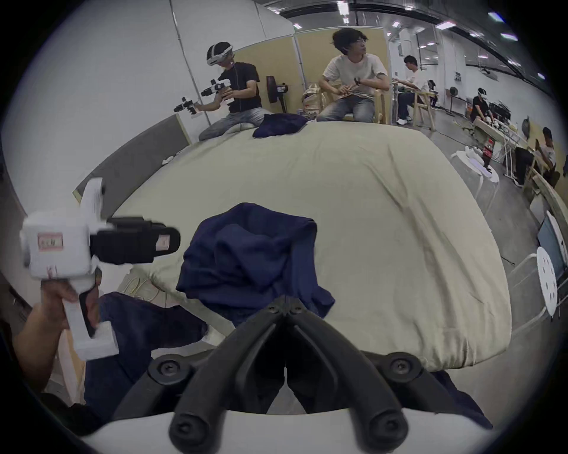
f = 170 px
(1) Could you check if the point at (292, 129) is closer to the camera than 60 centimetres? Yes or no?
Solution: No.
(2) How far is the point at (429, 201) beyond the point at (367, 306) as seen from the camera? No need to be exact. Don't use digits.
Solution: Eleven centimetres.
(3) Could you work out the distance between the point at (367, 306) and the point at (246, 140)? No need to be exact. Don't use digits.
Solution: One hundred four centimetres.
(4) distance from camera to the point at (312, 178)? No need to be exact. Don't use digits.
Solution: Fifty centimetres.
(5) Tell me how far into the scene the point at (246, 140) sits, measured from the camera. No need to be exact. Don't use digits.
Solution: Ninety-four centimetres.
